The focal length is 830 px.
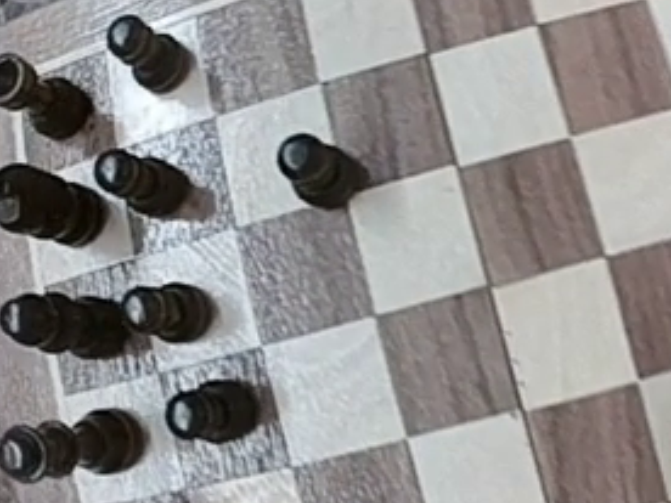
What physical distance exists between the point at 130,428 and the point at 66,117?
85 mm

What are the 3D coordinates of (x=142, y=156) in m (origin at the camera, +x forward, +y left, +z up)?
(0.222, 0.053, 0.025)

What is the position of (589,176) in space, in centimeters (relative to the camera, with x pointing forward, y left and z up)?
(19.3, -6.1, 1.8)

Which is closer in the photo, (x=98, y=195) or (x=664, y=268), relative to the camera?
(x=664, y=268)

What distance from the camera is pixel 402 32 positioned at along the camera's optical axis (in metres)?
0.21

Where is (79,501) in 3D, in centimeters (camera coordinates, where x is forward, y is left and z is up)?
(21.5, 7.1, -6.7)

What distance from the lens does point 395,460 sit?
7.74 inches

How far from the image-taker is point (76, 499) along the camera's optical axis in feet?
0.71

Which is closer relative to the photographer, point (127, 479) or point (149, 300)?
point (149, 300)

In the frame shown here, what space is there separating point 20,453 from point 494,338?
0.11 m

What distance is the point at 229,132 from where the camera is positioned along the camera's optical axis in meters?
0.22

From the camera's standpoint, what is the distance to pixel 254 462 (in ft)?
0.67

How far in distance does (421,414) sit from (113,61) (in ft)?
0.42

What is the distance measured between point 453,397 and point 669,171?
0.07 m

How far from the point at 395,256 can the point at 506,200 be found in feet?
0.10

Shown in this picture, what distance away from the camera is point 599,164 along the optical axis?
19.3 cm

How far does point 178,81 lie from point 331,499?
116 mm

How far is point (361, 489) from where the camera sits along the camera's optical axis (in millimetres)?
198

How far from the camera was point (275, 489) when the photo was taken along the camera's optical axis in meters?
0.20

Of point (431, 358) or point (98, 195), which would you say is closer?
point (431, 358)

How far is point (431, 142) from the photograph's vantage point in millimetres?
204
